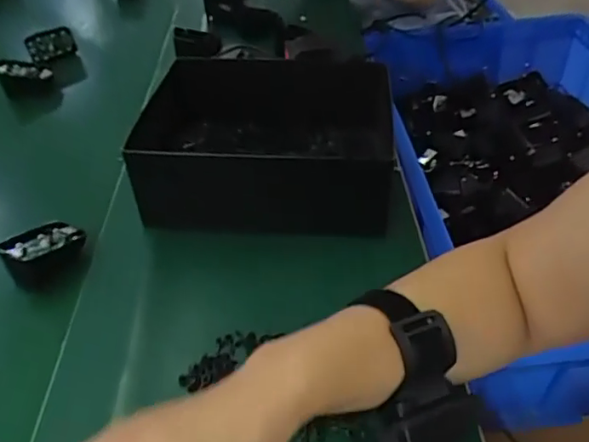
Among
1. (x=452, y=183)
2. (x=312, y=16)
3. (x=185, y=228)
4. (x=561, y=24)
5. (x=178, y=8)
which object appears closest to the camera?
(x=185, y=228)

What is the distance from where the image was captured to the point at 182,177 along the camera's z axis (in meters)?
0.469

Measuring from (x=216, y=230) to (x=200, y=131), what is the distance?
0.121m

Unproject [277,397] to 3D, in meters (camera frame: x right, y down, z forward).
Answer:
(-0.008, 0.083, 0.255)

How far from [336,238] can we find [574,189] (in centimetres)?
23.4

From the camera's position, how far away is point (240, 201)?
0.486m

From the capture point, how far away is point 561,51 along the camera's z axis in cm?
87.2

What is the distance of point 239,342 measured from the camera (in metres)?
0.415

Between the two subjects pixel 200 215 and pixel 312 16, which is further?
pixel 312 16

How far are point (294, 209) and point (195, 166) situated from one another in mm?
95

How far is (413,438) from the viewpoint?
0.291 meters

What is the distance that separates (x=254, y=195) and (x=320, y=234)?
0.238 ft

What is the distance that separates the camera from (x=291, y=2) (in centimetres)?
104.7

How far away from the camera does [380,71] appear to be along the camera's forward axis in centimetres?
60.5

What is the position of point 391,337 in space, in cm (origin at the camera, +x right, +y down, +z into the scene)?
(5.3, 6.4, 29.7)

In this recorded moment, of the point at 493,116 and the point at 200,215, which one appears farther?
the point at 493,116

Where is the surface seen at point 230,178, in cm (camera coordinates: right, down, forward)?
(-5.5, -3.6, 46.8)

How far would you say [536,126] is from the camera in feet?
2.643

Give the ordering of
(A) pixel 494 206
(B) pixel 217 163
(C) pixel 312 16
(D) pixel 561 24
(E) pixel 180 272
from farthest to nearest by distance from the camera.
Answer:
(C) pixel 312 16 → (D) pixel 561 24 → (A) pixel 494 206 → (E) pixel 180 272 → (B) pixel 217 163

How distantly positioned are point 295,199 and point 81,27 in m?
1.429

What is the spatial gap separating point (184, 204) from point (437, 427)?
0.948 feet

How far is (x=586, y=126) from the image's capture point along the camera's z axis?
2.534 ft

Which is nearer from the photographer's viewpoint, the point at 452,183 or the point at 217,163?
the point at 217,163
